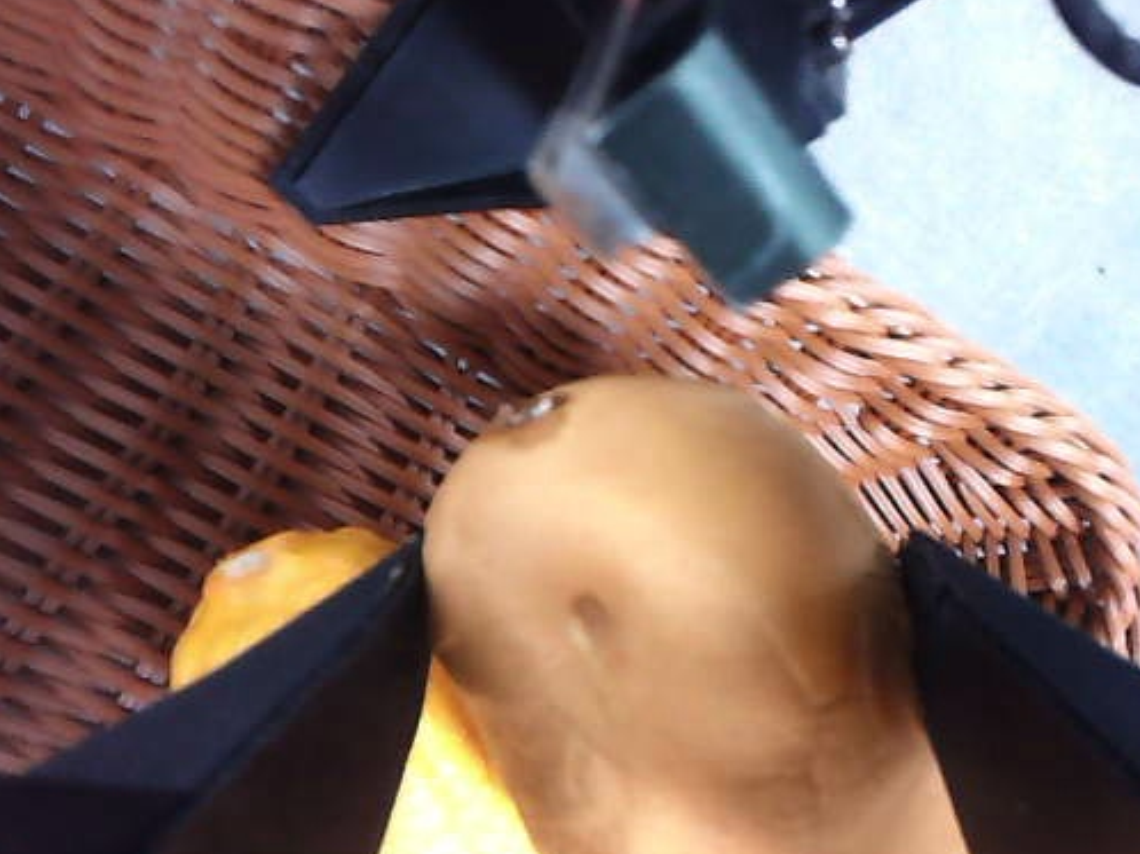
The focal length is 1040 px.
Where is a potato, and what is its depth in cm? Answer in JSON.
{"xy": [676, 644], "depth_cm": 11.3}
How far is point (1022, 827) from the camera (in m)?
0.103
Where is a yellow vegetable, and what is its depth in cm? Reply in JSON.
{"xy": [456, 848], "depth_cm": 13.3}
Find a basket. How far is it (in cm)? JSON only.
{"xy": [177, 374], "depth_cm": 21.5}
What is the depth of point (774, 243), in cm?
11.3
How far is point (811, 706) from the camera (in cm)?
11.4
